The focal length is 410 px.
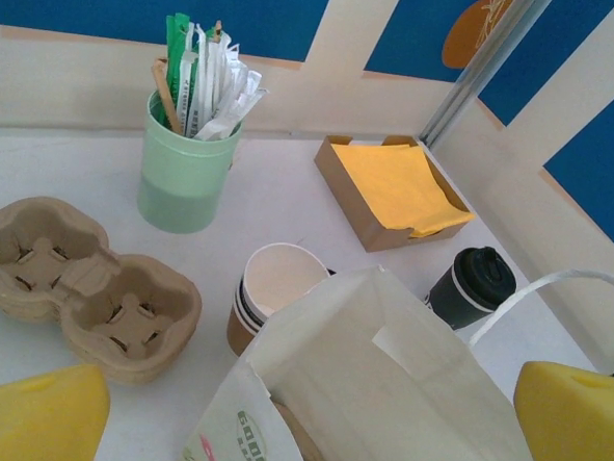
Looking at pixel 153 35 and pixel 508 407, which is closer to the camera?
pixel 508 407

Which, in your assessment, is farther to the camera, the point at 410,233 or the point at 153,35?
the point at 410,233

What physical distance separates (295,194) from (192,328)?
32.7 centimetres

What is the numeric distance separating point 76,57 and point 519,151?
0.777 metres

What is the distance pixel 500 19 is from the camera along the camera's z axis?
774mm

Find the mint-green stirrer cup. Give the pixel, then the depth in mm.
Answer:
(184, 171), 450 mm

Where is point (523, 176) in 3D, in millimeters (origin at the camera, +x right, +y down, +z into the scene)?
(428, -107, 806)

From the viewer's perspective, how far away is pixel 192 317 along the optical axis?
0.382 meters

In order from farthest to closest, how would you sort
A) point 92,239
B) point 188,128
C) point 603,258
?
point 603,258 → point 188,128 → point 92,239

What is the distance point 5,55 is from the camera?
0.489m

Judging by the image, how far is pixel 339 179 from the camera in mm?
672

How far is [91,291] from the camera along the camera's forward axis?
1.192 feet

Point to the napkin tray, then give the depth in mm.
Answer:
(392, 191), 695 mm

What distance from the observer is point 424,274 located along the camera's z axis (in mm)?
654

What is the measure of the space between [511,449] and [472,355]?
0.190 feet

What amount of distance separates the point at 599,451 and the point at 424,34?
78.3 centimetres

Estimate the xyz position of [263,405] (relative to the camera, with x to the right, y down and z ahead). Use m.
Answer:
(-0.019, 0.076, 0.178)

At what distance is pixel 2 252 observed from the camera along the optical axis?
1.241ft

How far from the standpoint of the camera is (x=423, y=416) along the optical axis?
0.275 m
